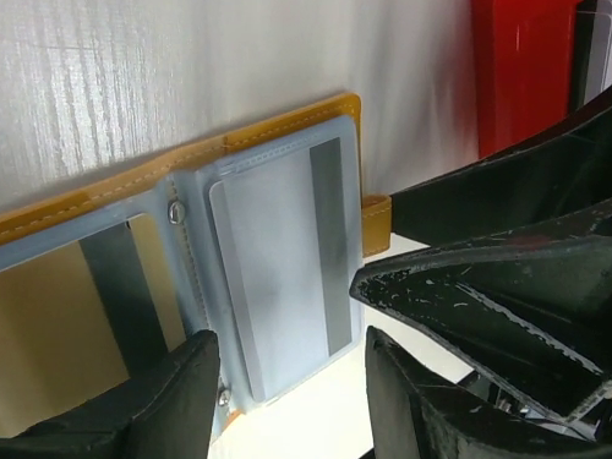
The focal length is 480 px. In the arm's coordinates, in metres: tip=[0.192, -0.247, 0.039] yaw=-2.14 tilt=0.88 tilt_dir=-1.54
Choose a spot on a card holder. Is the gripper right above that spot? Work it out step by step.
Card holder: at (240, 247)
Where the gripper would land: (258, 325)
Gap right in the image ≈ -0.007 m
Gap up in the image ≈ 0.029 m
Image right, in the arm's axes = (cos(yaw), sin(yaw)) = (cos(-2.14), sin(-2.14)) = (-0.539, -0.842)
Image up, in the arm's axes = (-sin(yaw), cos(yaw)) = (0.842, -0.539)
Move = gap right × image right + gap up × image up = -0.007 × (-0.539, -0.842) + 0.029 × (0.842, -0.539) = (0.028, -0.010) m
Target = tip + move = (0.192, -0.247) + (0.028, -0.010) = (0.220, -0.257) m
Distance to move = √(0.028² + (-0.010)²) = 0.030 m
Lined up (within 0.02 m)? 0.030 ≥ 0.02, so no
